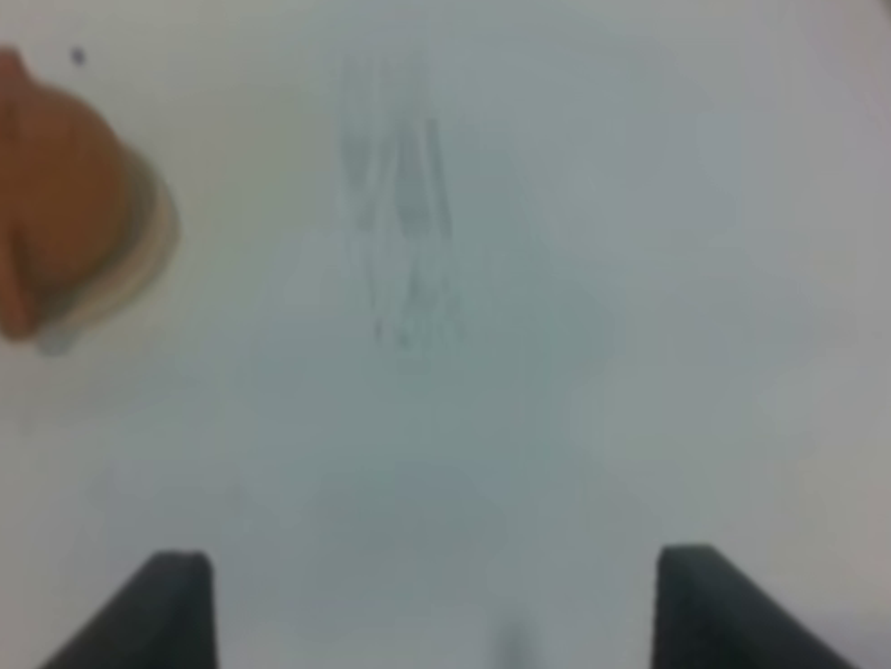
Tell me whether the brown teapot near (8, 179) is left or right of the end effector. left
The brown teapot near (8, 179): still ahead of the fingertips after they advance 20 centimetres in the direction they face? yes
